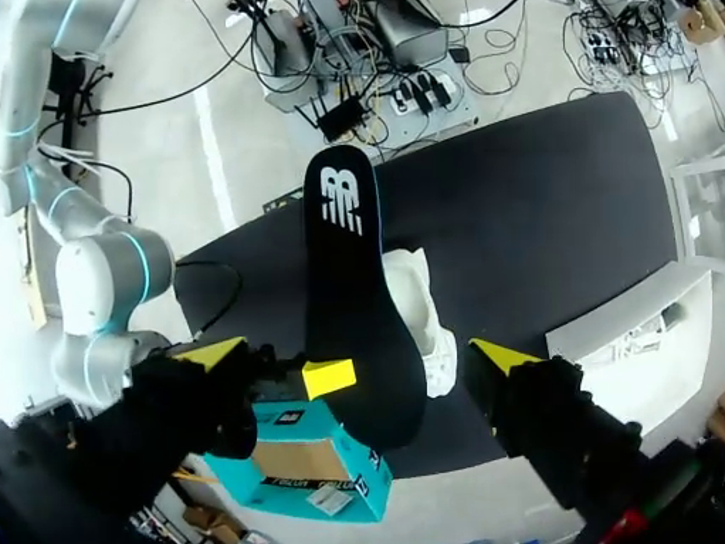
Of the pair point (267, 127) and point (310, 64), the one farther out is point (267, 127).
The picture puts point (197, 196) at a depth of 60.1 inches.
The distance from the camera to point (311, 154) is 47.3 inches.
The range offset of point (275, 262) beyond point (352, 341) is 14.5 inches.
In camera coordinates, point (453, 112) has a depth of 41.5 inches.
